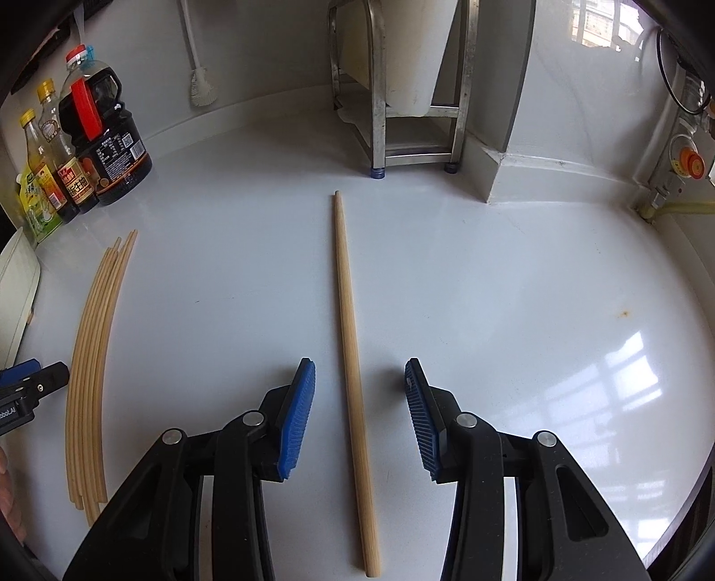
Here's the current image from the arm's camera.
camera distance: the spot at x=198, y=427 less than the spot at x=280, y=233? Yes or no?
yes
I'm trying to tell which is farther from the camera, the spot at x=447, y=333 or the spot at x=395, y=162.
the spot at x=395, y=162
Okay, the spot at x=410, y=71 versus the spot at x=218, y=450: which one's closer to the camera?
the spot at x=218, y=450
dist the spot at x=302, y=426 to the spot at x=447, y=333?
approximately 86mm
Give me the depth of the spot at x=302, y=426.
approximately 95mm
